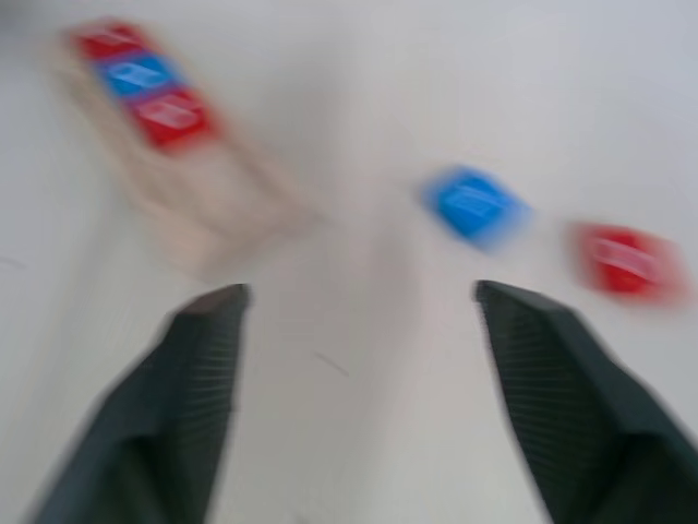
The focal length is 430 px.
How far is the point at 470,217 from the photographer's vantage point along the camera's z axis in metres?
0.201

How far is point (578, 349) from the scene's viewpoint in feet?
0.223

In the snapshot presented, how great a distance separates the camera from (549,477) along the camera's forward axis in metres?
0.071

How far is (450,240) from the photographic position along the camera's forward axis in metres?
0.202

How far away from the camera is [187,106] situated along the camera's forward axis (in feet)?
0.685

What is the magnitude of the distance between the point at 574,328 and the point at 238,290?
0.068m

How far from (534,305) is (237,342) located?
0.061 m

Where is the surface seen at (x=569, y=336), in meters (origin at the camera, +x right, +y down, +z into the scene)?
(0.037, 0.012, 0.070)

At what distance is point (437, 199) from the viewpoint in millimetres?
210

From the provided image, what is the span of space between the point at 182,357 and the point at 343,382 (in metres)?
0.104

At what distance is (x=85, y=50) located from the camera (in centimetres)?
21.9

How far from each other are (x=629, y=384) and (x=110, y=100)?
23.4cm

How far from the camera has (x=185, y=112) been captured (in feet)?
0.677

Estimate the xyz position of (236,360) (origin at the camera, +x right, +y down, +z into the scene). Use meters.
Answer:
(-0.023, 0.021, 0.091)

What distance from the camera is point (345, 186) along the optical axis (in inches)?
8.38

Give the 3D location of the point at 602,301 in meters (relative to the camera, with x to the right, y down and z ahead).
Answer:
(0.115, 0.018, 0.190)

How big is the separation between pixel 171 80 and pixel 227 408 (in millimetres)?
191
